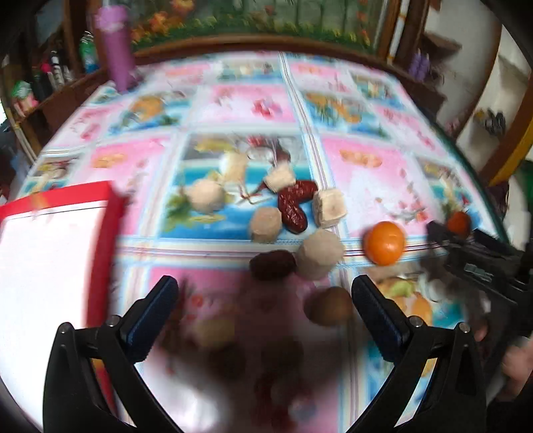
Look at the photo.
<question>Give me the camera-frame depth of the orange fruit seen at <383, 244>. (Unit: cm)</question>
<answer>12</answer>
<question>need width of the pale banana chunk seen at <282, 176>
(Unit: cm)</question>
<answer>2</answer>
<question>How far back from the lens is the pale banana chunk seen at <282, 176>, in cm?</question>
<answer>14</answer>
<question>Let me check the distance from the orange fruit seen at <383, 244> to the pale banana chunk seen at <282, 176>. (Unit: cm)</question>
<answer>9</answer>
